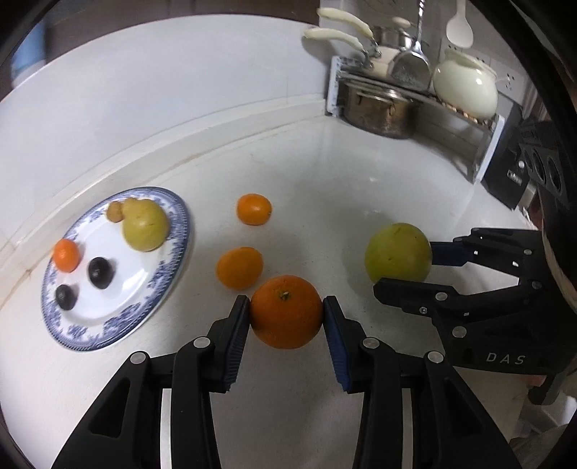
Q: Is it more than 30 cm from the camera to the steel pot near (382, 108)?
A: yes
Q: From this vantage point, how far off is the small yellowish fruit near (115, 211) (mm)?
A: 208 mm
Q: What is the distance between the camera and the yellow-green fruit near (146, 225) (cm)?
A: 16.7 cm
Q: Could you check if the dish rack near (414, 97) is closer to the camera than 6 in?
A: no
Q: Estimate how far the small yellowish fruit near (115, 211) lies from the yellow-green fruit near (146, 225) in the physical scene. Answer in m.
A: 0.095 m
